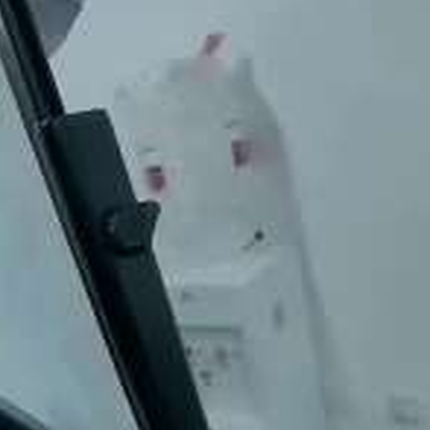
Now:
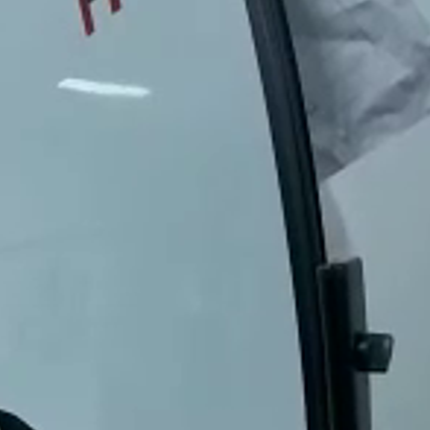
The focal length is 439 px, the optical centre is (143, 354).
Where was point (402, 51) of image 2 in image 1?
out of view
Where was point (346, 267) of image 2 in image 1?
[68, 124]
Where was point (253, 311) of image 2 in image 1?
[21, 205]
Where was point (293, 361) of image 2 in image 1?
[69, 254]
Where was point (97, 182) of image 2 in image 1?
out of view
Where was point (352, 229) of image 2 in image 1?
[284, 124]
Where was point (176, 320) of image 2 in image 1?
out of view
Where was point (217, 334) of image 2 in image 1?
[7, 241]
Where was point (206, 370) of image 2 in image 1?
[12, 284]
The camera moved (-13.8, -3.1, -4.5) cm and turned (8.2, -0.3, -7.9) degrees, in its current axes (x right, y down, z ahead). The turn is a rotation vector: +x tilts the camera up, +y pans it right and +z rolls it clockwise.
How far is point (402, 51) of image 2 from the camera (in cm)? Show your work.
Match in image 1: out of view, so can't triangulate
Estimated depth ≈ 20.7 cm
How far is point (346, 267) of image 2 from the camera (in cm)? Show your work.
Match in image 1: (68, 124)
Lens distortion: too large to triangulate
Estimated depth ≈ 24.3 cm
